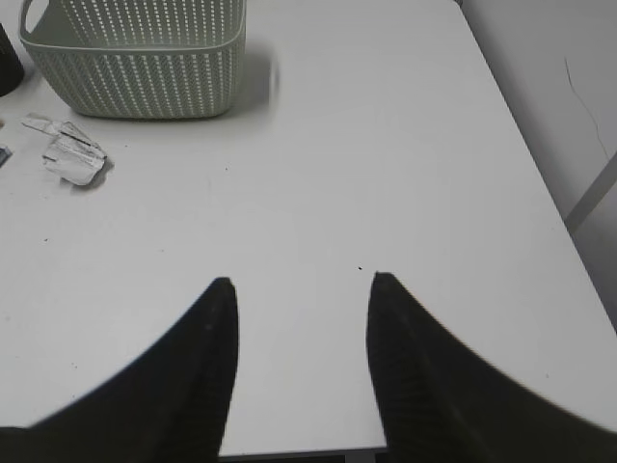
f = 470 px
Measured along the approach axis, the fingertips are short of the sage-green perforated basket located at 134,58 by 13.6 inches.
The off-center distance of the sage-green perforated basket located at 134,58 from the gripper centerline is 5.7 inches to the left.
